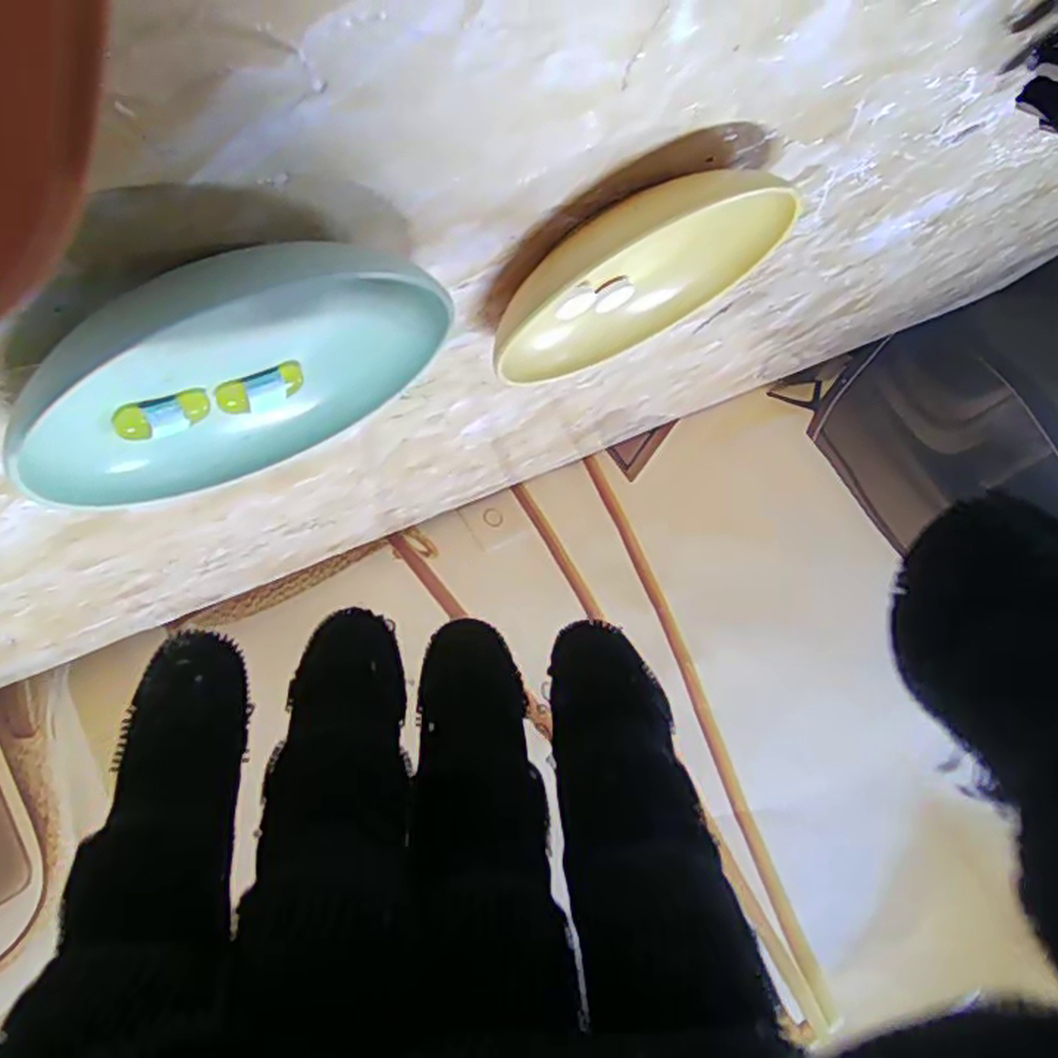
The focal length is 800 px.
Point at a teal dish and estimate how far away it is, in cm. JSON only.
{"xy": [241, 357], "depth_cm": 18.5}
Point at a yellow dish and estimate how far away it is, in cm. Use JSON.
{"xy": [607, 303], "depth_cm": 25.5}
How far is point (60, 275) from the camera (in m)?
0.141
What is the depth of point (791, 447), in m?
0.725
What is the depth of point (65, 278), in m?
0.142
